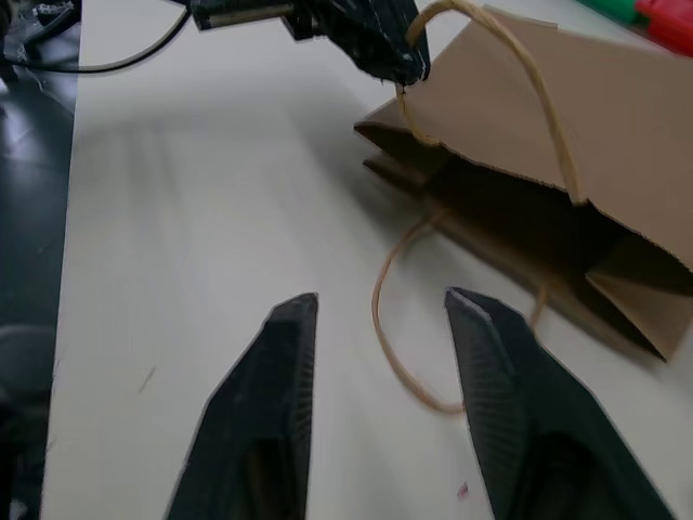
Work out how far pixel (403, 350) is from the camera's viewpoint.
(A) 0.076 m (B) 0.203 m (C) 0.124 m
(B)
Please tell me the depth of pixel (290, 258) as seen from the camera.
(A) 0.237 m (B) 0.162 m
(A)
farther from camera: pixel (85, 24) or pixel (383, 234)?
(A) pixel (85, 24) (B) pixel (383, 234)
(A)
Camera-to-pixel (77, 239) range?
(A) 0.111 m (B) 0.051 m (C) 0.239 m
(C)
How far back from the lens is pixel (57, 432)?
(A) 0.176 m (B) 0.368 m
(A)
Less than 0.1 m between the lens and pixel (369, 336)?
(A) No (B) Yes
(A)
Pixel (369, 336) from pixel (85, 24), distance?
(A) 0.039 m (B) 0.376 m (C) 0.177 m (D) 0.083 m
(B)
